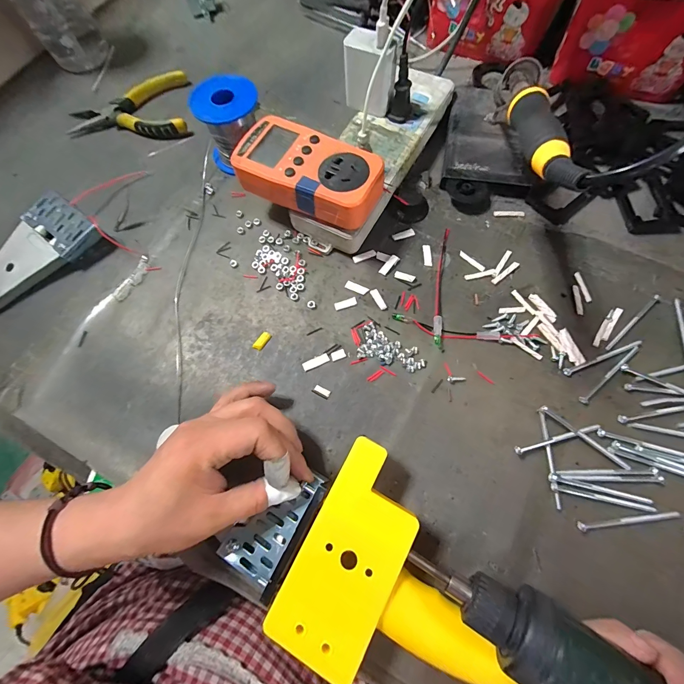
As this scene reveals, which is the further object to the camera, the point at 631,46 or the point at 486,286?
the point at 631,46

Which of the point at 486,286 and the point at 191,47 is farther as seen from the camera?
the point at 191,47

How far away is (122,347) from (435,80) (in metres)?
0.44

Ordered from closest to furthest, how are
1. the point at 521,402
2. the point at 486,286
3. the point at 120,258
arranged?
1. the point at 521,402
2. the point at 486,286
3. the point at 120,258

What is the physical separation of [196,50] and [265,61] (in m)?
0.11

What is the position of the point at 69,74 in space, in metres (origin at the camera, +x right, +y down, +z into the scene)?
(-0.408, -0.400, 0.492)

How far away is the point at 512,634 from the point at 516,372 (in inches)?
6.88

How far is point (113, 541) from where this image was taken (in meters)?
0.19

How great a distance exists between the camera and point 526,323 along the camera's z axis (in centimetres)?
28.9

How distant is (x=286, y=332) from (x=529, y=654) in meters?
0.26

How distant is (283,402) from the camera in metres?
0.28

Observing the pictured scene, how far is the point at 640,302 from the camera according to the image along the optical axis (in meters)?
0.29

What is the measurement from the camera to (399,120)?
1.142 ft

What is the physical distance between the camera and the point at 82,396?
11.65 inches

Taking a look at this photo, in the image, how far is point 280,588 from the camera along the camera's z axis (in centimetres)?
20.4

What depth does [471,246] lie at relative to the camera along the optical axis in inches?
12.65

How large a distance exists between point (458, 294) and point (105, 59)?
0.60 m

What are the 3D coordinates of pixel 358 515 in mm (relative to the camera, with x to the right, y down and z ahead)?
(10, 110, 210)

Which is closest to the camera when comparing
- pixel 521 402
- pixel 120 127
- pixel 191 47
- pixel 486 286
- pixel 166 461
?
pixel 166 461

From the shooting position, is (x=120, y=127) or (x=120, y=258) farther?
(x=120, y=127)

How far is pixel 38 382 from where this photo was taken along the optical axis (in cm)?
30.1

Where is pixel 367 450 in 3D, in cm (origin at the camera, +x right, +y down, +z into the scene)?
(1.7, 7.3, 22.0)

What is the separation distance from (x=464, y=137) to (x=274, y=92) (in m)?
0.27
